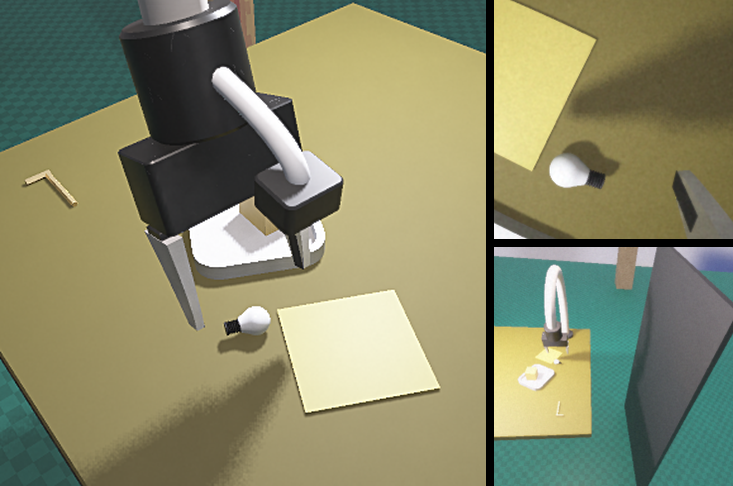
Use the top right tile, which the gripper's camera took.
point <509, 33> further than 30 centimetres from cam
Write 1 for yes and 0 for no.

0

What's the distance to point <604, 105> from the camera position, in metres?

Point <604, 105> sits about 0.181 metres away.

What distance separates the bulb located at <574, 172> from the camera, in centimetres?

Close to 16.5 centimetres.

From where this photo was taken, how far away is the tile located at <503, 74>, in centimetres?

The camera is 16.6 centimetres from the tile located at <503, 74>.

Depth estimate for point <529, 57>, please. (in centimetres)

The depth is 16.6 centimetres.

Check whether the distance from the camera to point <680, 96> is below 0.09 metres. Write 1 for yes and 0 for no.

0

